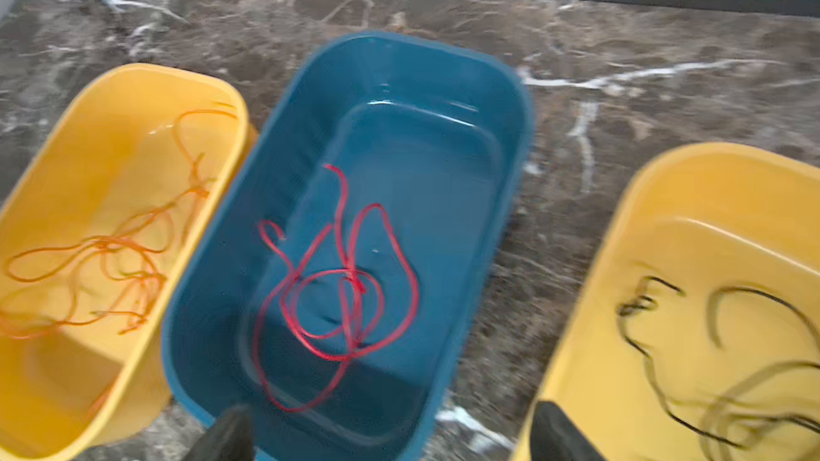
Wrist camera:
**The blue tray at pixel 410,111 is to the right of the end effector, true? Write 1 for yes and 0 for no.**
1

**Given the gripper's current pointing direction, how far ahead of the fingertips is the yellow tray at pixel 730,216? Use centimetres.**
The axial distance from the jaws to the yellow tray at pixel 730,216 is 14.3 centimetres.

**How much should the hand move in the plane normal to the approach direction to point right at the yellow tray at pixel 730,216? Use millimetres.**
The in-plane displacement from the gripper axis to the yellow tray at pixel 730,216 amounts to 194 millimetres right and 35 millimetres down.

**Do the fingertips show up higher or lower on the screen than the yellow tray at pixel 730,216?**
The fingertips are lower in the shot.

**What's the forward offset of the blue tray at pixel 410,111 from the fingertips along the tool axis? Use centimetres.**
The remaining forward travel before the fingers are even with the blue tray at pixel 410,111 is 26.0 centimetres.

